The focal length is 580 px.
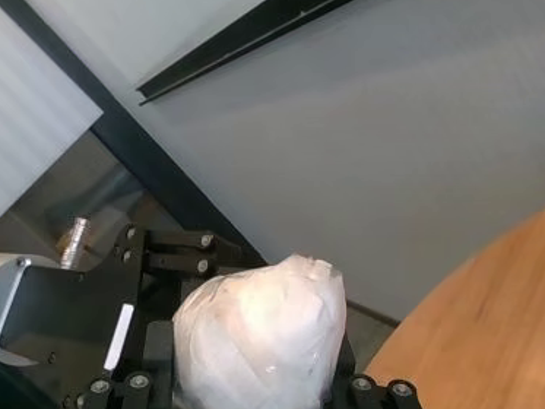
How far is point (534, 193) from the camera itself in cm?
80.9

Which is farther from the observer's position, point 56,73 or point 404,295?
point 56,73

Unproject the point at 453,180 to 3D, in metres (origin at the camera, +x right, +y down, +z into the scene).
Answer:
(0.279, -0.038, 0.931)

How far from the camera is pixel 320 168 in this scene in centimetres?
129.0

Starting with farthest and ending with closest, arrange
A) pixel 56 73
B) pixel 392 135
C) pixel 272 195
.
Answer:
pixel 56 73, pixel 272 195, pixel 392 135

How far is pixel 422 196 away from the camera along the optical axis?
104.2 cm

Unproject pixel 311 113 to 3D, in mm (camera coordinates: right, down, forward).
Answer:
(72, -174, 1108)

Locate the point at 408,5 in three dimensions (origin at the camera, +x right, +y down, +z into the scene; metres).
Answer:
(0.158, -0.234, 0.690)

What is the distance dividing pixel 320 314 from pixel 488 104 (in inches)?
25.70

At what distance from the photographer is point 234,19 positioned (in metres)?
1.01

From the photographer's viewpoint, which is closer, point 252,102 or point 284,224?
point 252,102

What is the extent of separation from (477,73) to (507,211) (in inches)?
10.52

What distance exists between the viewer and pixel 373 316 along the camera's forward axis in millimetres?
1916

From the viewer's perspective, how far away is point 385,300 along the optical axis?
1.71 m

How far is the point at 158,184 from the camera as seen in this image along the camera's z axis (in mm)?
2363

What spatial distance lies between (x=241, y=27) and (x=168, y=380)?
0.93 metres

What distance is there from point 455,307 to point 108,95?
74.83 inches

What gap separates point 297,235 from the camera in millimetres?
1882

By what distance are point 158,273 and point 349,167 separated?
3.182ft

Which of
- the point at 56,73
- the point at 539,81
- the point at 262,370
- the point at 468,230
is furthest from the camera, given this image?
the point at 56,73

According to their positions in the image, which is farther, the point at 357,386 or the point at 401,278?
the point at 401,278

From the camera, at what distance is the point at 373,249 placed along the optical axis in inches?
56.79

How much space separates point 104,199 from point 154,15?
1327mm
